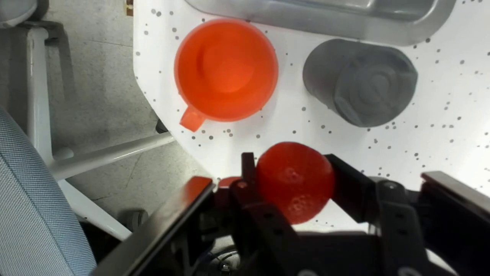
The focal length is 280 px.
What's the distance to the orange cup at [229, 69] from the camera position?
A. 10.7 inches
B. 21.4 inches
C. 15.2 inches
D. 7.6 inches
D
Find the true width of the orange cup at [229, 69].
A. 1.1 inches
B. 2.3 inches
B
Depth comparison between the white speckled countertop at [440, 126] and the dark grey cup at [367, 82]: which is farther?
A. the white speckled countertop
B. the dark grey cup
A
